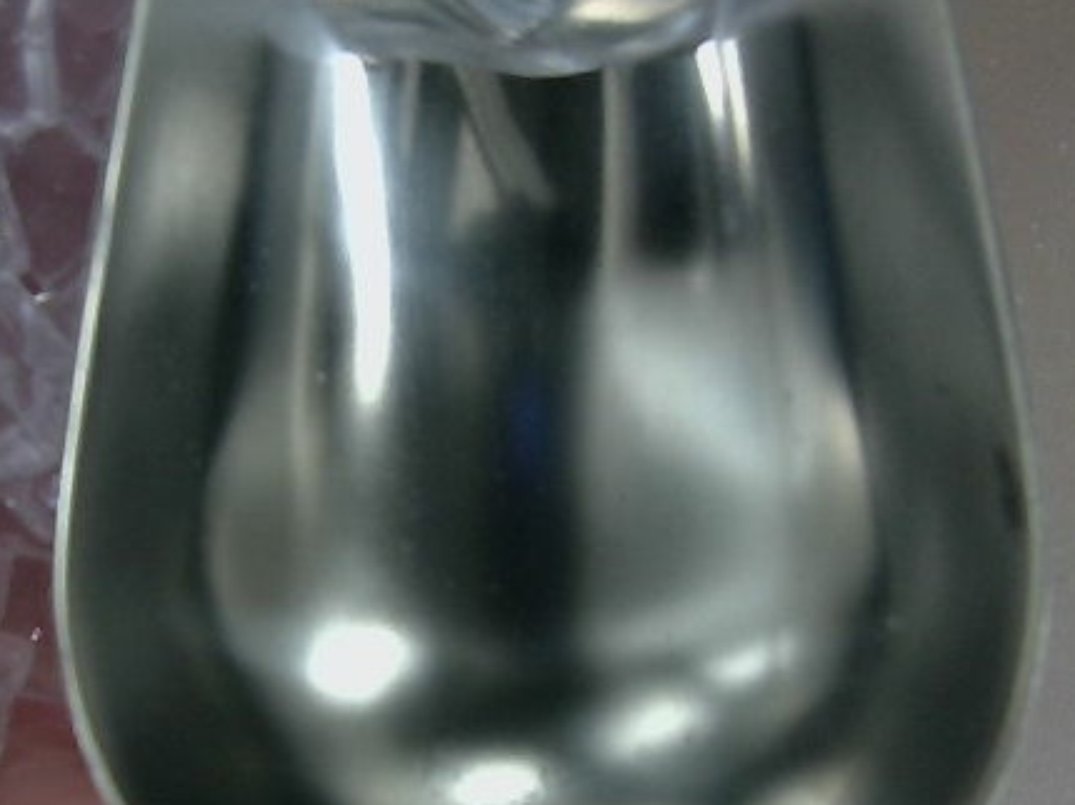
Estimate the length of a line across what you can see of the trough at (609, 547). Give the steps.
True span ≈ 11.0 cm
Endpoints: (61, 547), (1033, 547)
Span in the image = 1033 - 61 = 972 px
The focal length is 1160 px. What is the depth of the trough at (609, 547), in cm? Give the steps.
Distance from the camera = focal length · true span / span in the image = 1160 · 11.0 / 972 = 13.1 cm
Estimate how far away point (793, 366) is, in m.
0.137
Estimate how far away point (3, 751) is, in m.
0.180
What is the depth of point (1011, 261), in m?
0.248
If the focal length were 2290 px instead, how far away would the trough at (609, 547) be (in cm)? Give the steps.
Distance from the camera = focal length · true span / span in the image = 2290 · 11.0 / 972 = 25.9 cm
